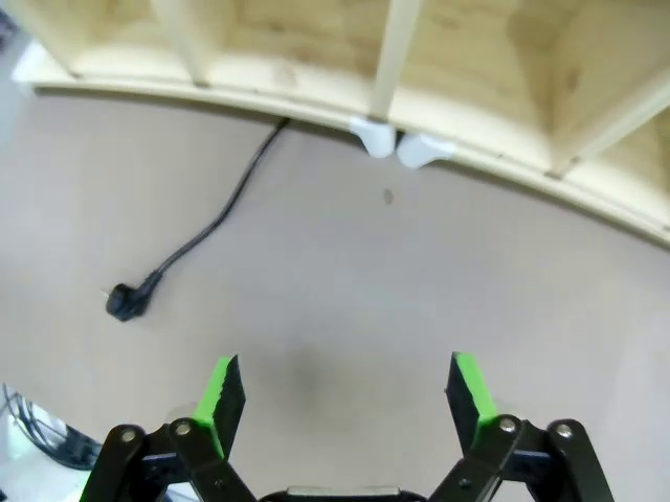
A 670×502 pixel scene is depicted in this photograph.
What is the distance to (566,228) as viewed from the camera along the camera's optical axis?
394 millimetres

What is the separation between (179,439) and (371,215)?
0.327 meters

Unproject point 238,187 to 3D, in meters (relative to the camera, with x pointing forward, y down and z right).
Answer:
(0.391, -0.077, -0.103)

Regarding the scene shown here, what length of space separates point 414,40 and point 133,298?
39.8 cm

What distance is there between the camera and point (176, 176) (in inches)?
15.61

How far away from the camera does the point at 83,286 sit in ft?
1.227

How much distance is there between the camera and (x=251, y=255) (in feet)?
1.256

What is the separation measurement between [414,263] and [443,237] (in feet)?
0.139

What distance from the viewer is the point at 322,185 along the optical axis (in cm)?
39.6

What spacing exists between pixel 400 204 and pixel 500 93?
16.2 cm

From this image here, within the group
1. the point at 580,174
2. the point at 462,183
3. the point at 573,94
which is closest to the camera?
the point at 573,94

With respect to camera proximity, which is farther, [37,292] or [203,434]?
[37,292]

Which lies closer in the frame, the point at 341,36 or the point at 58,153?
the point at 341,36

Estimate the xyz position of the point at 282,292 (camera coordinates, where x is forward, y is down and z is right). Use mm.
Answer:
(377, 33, -53)

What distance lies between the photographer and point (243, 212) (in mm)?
390

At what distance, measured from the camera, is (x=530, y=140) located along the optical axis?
13.24 inches

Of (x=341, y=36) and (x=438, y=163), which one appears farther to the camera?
(x=438, y=163)

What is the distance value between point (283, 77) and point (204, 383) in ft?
1.040

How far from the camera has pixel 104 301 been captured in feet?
1.220

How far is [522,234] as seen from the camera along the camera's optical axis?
391mm

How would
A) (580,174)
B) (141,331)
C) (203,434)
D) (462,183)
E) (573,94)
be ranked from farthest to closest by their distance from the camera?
(462,183), (141,331), (580,174), (573,94), (203,434)

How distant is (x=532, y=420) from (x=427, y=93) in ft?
1.199

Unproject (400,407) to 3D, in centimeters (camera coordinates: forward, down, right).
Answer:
(36.0, 14.8, 6.5)
